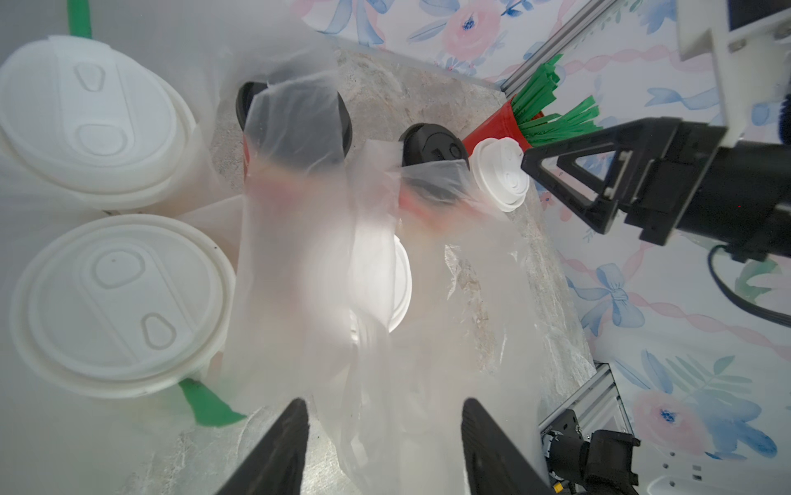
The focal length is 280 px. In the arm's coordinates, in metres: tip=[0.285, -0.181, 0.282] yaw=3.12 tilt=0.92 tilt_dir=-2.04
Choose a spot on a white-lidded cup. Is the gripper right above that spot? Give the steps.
White-lidded cup: at (122, 298)
Spot straight below the gripper: (273, 371)
Error right in the image ≈ -0.099 m
Error up in the image ≈ 0.041 m
Image right, in the arm's axes = (cos(yaw), sin(yaw)) = (cos(3.12), sin(3.12)) = (-1.000, 0.022)
Image up, in the arm's axes = (-sin(yaw), cos(yaw)) = (-0.022, -1.000)
Move = error right * image right + error up * image up = -0.099 * (-1.000, 0.022) + 0.041 * (-0.022, -1.000) = (0.098, -0.043) m
New position = tip + move = (0.285, -0.181) + (0.098, -0.043) = (0.383, -0.224) m
Distance to move = sqrt(0.098^2 + (-0.043)^2) = 0.107 m
Lined up (within 0.02 m)? 0.107 >= 0.02, so no
